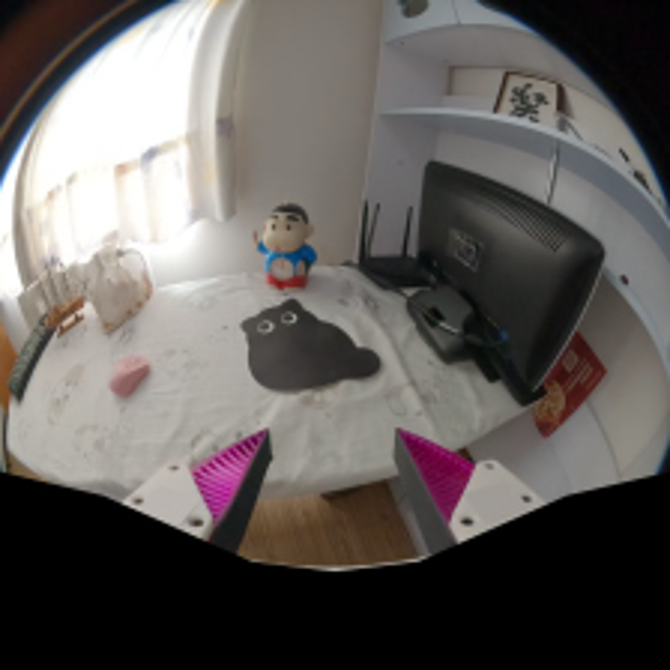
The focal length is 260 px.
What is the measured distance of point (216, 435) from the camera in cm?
36.9

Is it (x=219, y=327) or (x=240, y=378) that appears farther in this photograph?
(x=219, y=327)

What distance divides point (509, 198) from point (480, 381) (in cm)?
38.6

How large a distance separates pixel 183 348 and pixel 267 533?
0.887 m

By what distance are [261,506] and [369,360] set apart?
0.901 meters

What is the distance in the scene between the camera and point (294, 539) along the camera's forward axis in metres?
0.833

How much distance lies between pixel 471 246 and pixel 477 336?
0.609 ft

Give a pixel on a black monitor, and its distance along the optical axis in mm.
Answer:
(503,264), 384 mm

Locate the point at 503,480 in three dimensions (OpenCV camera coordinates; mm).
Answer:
(69, 60, 76)

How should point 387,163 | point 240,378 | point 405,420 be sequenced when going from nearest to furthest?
point 405,420 → point 240,378 → point 387,163

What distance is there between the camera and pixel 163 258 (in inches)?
31.68

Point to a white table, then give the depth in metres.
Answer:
[210, 420], 0.388 metres

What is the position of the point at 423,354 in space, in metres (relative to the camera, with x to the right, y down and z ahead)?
(0.195, 0.045, 0.558)

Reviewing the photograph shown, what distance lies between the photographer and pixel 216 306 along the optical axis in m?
0.612

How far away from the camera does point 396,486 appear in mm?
1048

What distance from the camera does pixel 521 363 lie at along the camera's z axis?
0.409m

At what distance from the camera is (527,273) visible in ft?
1.111

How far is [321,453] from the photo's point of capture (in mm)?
375
